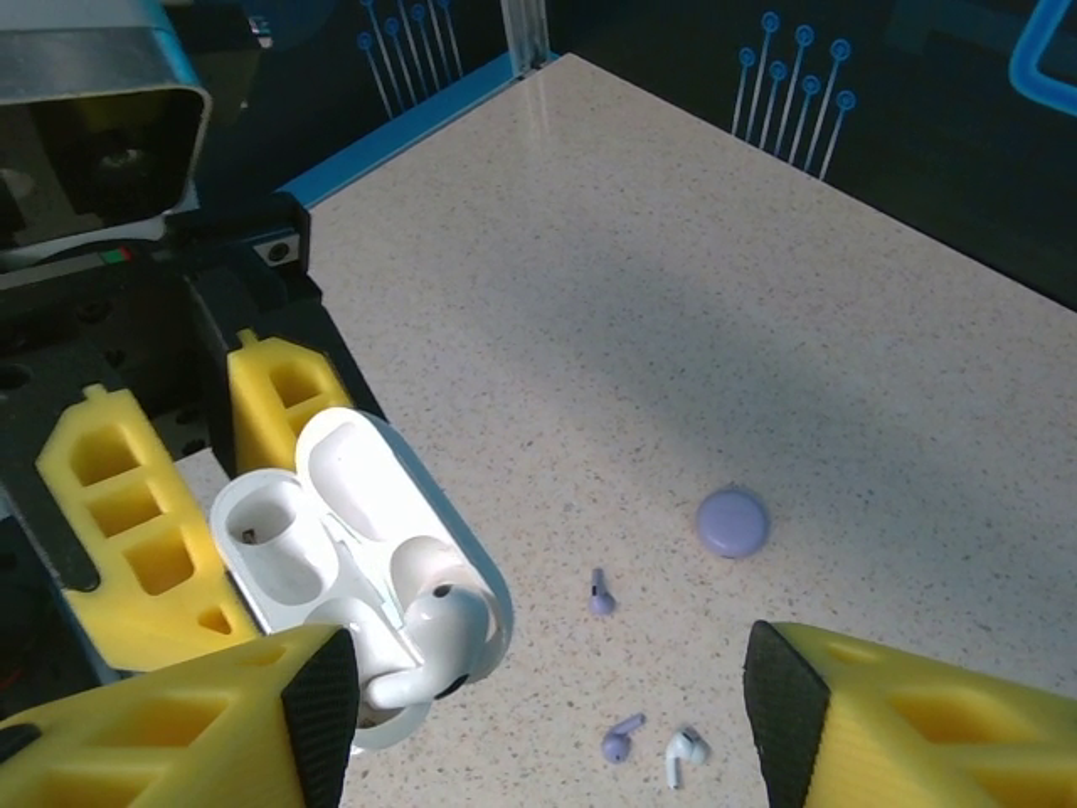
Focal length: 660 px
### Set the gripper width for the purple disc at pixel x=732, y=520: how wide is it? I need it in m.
0.050 m

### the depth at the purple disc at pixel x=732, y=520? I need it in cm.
45.8 cm

